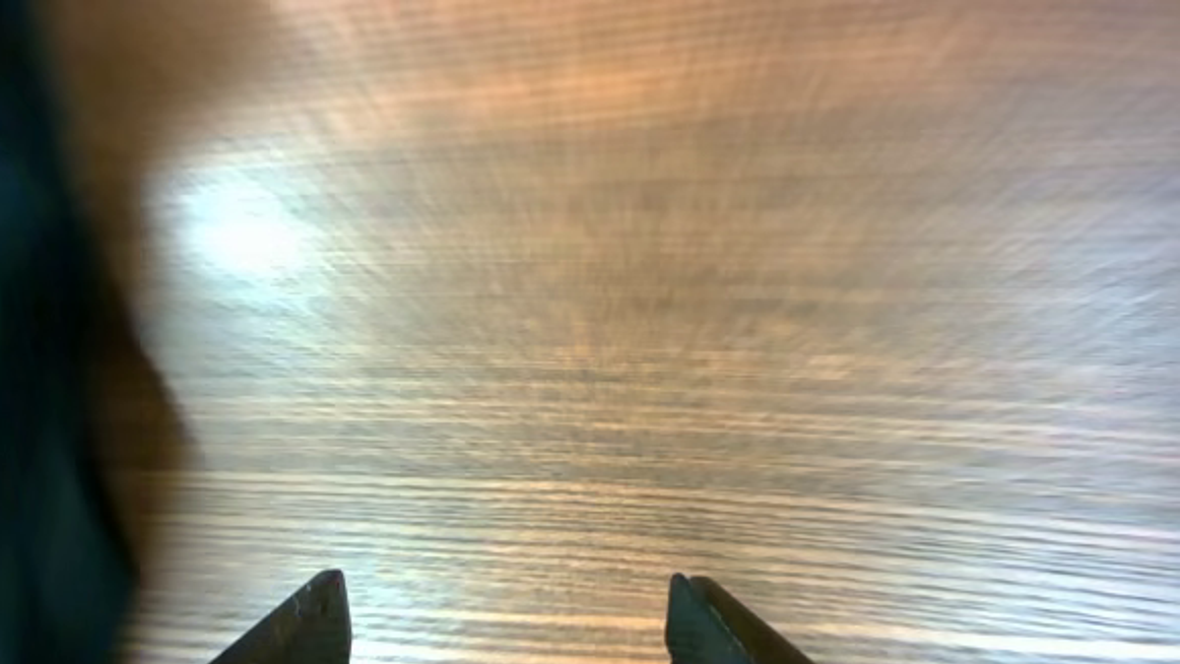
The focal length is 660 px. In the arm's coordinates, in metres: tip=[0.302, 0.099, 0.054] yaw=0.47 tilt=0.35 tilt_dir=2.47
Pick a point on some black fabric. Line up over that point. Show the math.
Black fabric: at (5, 561)
Going straight down, the gripper lands at: (566, 475)
Offset right in the picture ~ -0.149 m
Offset up in the picture ~ -0.028 m
Picture right, in the arm's axes = (cos(yaw), sin(yaw)) = (cos(0.47), sin(0.47)) = (0.892, 0.453)
Picture up, in the arm's axes = (-sin(yaw), cos(yaw)) = (-0.453, 0.892)
Move = offset right * picture right + offset up * picture up = -0.149 * (0.892, 0.453) + (-0.028) * (-0.453, 0.892) = (-0.120, -0.092) m
New position = tip + move = (0.302, 0.099) + (-0.120, -0.092) = (0.182, 0.007) m
Length of the move = sqrt((-0.120)**2 + (-0.092)**2) = 0.151 m
Lined up to begin with (within 0.02 m)? 0.151 >= 0.02, so no
